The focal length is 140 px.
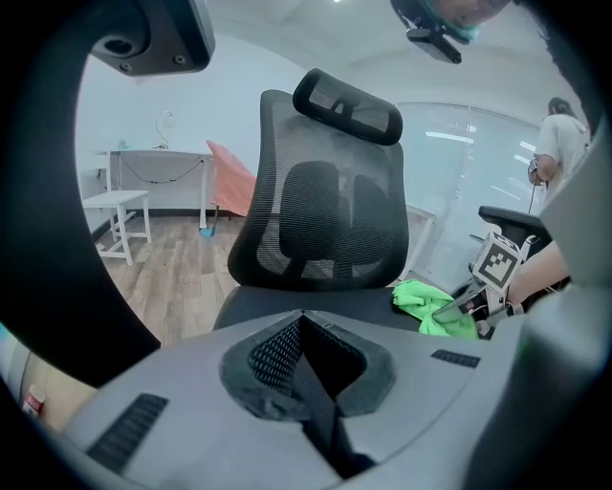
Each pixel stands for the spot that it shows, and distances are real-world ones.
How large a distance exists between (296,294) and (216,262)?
0.918 metres

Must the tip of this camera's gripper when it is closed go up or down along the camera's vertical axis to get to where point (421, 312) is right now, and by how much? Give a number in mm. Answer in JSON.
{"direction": "down", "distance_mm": 97}

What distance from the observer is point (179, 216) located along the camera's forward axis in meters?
1.551

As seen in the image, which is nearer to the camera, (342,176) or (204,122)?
(342,176)

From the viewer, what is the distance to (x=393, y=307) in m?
0.282

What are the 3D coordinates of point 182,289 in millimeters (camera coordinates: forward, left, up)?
(656, 696, -270)

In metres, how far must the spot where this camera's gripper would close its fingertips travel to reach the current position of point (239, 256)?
0.209

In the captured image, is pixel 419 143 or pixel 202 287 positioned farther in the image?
pixel 419 143

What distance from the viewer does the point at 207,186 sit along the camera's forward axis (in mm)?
1493

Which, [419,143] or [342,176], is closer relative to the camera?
[342,176]

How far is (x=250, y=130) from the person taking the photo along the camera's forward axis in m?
1.531

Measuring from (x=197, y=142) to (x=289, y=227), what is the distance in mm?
1976

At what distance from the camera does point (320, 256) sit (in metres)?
0.331

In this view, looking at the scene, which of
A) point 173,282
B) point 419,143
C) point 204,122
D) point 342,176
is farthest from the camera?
point 419,143

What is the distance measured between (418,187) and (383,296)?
80.27 inches

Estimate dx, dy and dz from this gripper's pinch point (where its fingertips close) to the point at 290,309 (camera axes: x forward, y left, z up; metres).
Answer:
(0.123, 0.032, -0.062)

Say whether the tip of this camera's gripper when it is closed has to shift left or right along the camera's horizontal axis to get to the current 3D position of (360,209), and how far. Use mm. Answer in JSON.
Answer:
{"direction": "right", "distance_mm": 136}

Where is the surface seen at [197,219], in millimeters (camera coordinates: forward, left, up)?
(1584, 1362, 292)

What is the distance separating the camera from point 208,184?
4.924 feet

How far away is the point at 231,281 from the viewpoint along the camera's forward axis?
82.1 centimetres

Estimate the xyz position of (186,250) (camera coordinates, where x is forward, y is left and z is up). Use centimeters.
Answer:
(99.1, 96.1, -6.5)

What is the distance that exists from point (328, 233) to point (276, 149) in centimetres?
22.2

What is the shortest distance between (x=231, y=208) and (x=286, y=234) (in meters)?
1.209

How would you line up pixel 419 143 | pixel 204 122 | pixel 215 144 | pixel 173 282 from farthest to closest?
pixel 419 143 → pixel 204 122 → pixel 215 144 → pixel 173 282

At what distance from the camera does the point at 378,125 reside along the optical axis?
355 mm

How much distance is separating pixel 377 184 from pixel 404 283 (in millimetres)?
282

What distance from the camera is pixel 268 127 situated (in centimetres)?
28.6
